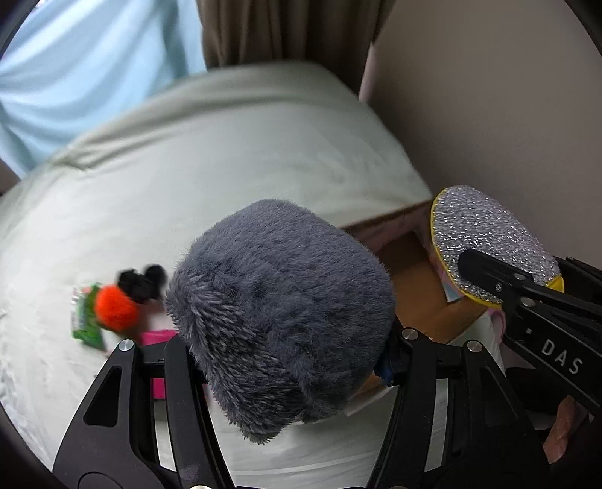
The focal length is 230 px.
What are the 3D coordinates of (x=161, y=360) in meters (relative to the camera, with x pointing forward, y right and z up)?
(0.064, -0.050, -0.045)

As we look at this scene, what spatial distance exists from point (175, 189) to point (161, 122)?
0.210 m

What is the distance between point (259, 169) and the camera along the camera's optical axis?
1.232 feet

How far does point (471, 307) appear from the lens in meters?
0.227

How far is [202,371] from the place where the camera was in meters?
0.067

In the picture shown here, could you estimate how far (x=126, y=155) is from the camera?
373 mm

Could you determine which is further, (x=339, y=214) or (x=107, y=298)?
(x=339, y=214)

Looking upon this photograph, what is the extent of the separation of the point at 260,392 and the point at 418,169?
66.4 centimetres

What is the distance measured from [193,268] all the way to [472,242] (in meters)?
0.147

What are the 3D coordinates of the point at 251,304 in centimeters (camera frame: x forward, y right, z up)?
(6.4, -1.4, -1.9)

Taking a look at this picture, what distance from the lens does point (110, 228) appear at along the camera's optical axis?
1.003 feet

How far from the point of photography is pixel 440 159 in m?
0.488

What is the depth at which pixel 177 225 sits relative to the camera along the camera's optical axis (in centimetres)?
32.1

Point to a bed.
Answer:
(211, 166)

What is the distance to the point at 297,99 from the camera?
46.6 centimetres

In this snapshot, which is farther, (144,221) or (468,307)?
(144,221)

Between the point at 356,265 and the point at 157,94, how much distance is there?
639 mm

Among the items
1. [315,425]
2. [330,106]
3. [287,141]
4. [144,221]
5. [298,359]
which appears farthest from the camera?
[330,106]
